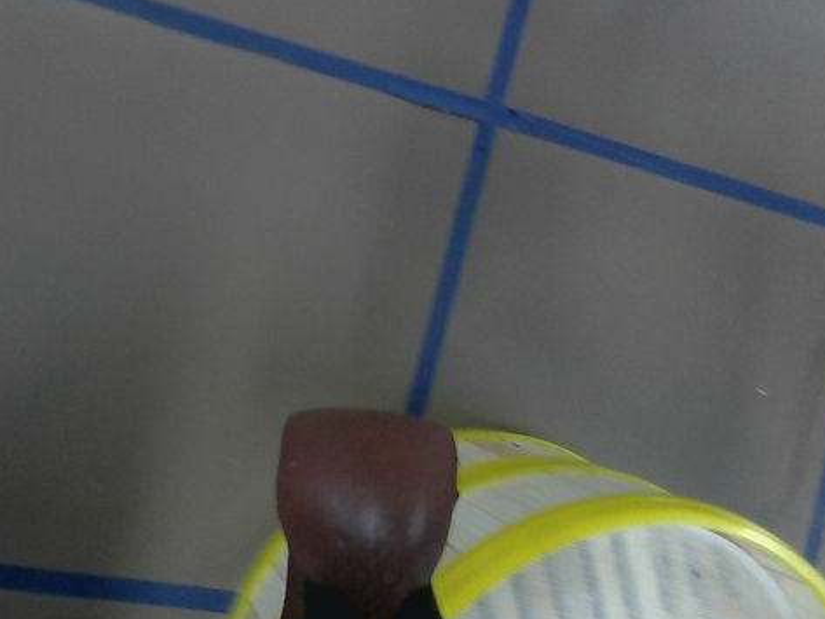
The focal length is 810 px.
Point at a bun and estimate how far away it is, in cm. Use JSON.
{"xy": [367, 494], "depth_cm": 14.7}
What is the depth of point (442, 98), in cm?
36.8
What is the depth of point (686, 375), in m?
0.406
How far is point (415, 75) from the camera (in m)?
0.365
